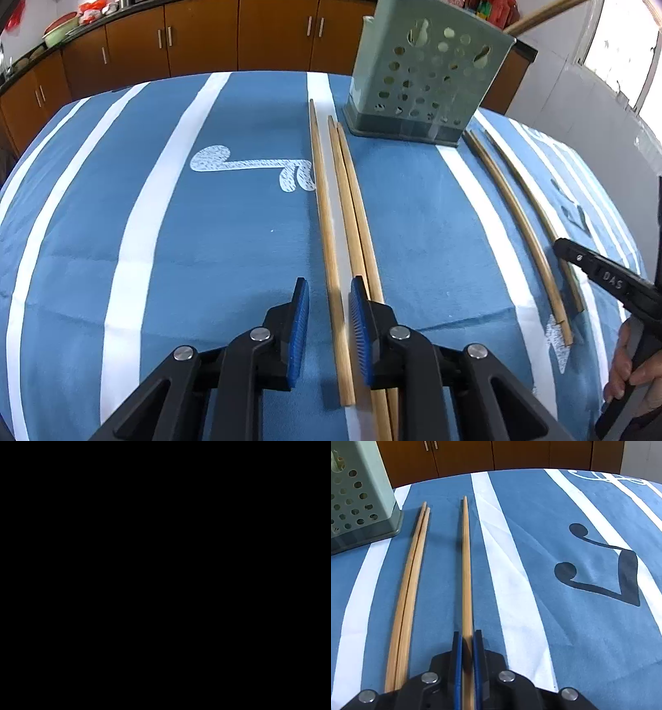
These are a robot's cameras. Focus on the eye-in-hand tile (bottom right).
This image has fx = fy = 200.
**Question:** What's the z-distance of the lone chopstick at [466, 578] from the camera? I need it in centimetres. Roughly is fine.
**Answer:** I'd estimate 16 cm.

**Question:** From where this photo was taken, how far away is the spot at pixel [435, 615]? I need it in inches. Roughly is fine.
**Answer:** It's roughly 5 in from the lens.

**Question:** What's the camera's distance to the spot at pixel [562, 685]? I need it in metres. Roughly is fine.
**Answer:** Close to 0.11 m.

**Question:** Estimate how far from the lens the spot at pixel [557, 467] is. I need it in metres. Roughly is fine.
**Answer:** 1.32 m or so.

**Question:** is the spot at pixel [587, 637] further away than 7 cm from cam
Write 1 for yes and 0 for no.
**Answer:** 1

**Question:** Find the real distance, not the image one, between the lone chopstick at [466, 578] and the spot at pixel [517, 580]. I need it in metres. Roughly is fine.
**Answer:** Straight line: 0.04 m.

